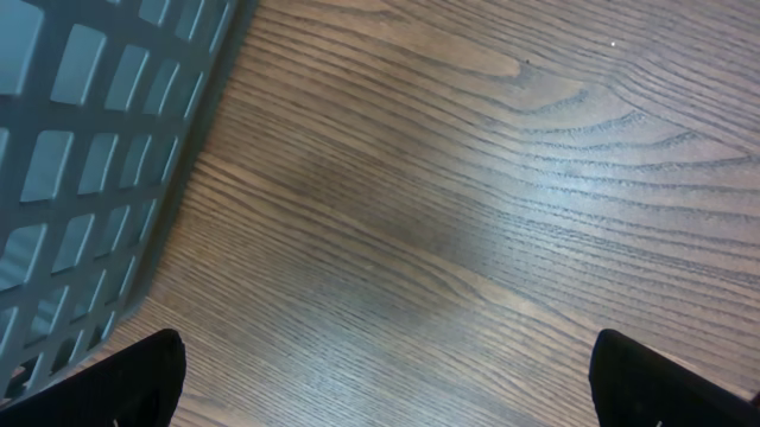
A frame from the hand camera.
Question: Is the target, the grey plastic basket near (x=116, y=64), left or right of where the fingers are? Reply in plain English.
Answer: Left, judging by the image.

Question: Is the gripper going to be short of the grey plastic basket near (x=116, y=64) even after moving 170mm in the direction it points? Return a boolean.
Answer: False

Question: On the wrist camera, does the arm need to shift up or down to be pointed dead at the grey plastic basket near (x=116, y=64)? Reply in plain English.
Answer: The answer is up.

